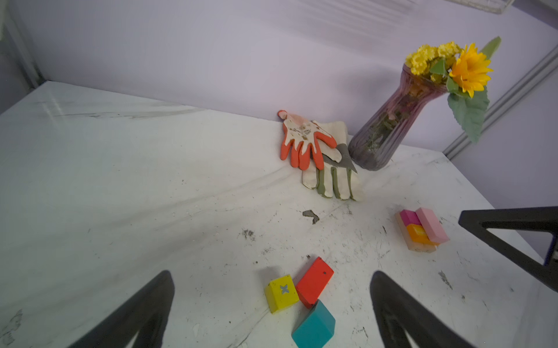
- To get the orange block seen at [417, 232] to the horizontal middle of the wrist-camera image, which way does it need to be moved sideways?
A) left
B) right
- A
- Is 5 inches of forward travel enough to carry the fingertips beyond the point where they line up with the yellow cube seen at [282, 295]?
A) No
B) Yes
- B
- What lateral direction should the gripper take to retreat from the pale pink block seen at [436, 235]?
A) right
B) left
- B
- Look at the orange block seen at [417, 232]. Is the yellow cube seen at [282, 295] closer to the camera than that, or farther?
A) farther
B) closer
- B
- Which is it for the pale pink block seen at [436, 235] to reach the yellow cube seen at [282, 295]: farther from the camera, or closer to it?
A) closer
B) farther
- A
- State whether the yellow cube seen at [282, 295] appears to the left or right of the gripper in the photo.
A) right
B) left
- A
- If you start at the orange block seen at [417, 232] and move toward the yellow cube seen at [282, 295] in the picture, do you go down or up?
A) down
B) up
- A
